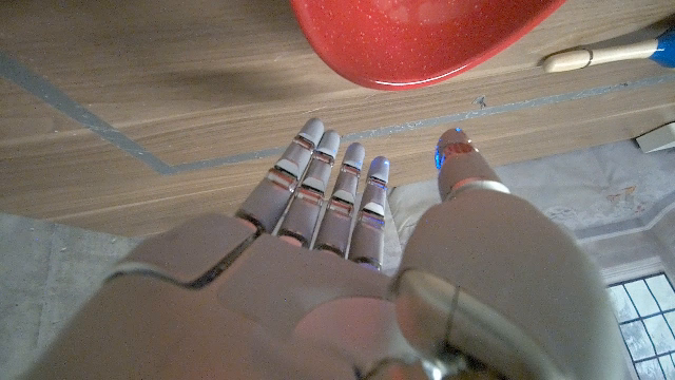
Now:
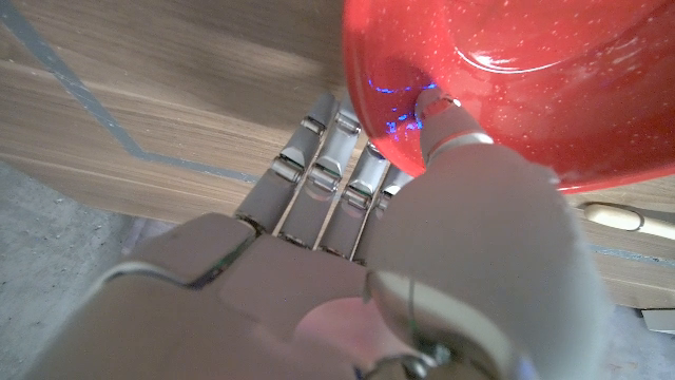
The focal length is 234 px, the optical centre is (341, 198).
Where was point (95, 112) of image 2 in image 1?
[126, 147]
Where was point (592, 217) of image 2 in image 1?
[550, 69]
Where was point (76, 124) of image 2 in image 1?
[113, 164]
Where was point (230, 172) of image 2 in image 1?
[243, 156]
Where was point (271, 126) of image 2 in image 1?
[265, 100]
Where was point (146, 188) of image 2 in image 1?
[179, 200]
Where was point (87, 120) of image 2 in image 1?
[121, 158]
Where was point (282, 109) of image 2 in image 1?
[270, 82]
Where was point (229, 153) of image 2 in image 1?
[238, 139]
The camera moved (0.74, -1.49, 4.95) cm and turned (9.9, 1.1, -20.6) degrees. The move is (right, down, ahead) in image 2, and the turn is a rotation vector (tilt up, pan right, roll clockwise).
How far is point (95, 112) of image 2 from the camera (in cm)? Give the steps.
Match in image 1: (126, 147)
Lens distortion: small, but non-square pixels can throw off triangulation
Depth ≈ 20.4 cm
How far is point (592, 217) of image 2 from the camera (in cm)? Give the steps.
Match in image 1: (550, 69)
Lens distortion: small, but non-square pixels can throw off triangulation
Depth ≈ 22.6 cm
